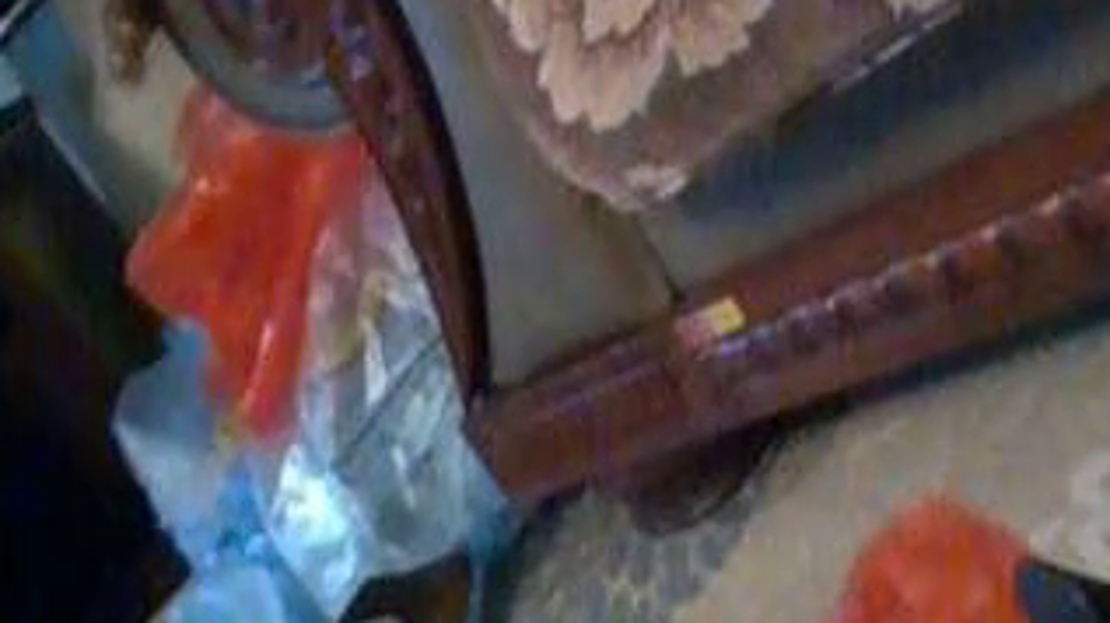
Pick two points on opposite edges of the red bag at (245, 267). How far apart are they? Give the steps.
True size ≈ 16.8 cm
Opposite edges: (142, 236), (306, 286)
Size in pixels = √((306 − 142)² + (286 − 236)²) = 171 px
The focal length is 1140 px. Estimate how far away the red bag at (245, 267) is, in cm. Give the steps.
Depth = focal length × true size / size in pixels = 1140 × 16.8 / 171 = 112.0 cm
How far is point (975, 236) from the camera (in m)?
0.676
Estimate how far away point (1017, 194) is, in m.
0.653
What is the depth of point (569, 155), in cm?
67.4
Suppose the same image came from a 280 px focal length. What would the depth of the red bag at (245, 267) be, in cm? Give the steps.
Depth = focal length × true size / size in pixels = 280 × 16.8 / 171 = 27.5 cm
